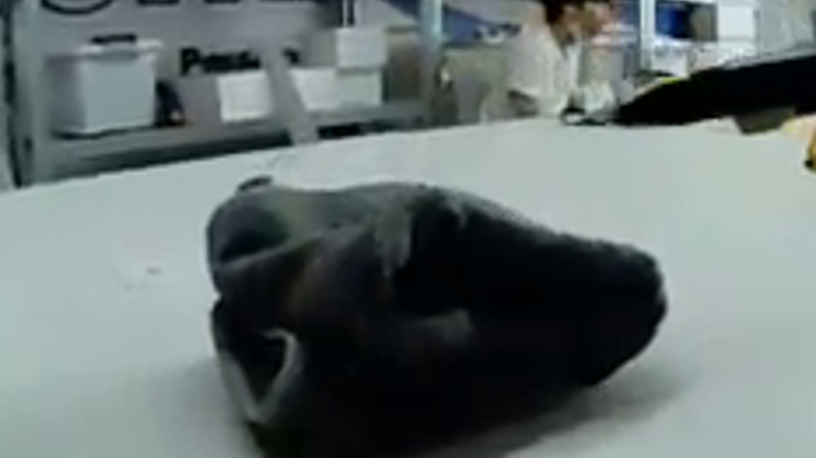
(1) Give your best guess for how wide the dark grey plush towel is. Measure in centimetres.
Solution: 10.3 centimetres
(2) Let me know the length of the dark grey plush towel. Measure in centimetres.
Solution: 21.0 centimetres
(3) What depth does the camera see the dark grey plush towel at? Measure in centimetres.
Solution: 26.8 centimetres
